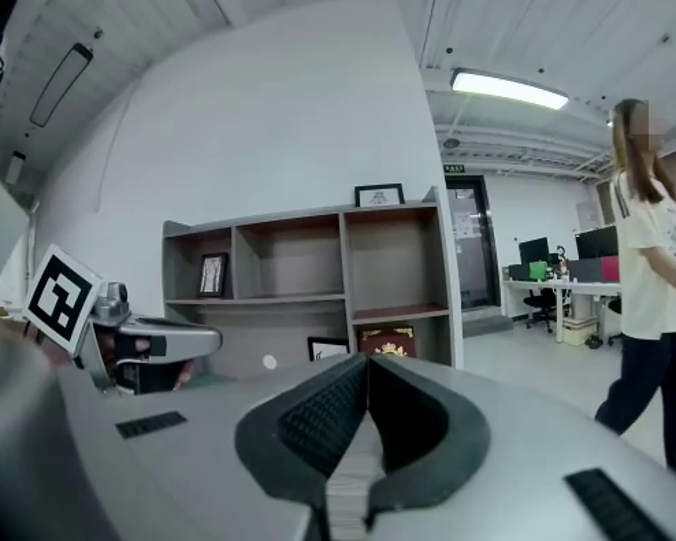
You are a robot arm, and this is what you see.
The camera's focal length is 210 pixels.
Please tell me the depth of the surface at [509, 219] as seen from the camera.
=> The camera is 2.77 meters from the surface at [509, 219].
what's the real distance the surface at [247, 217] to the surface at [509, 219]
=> It's about 3.95 meters.
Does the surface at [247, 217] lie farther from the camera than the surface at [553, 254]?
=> No.
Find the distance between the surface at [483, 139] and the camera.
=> The camera is 1.93 meters from the surface at [483, 139].
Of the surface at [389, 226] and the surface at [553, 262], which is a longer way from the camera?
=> The surface at [553, 262], by depth.
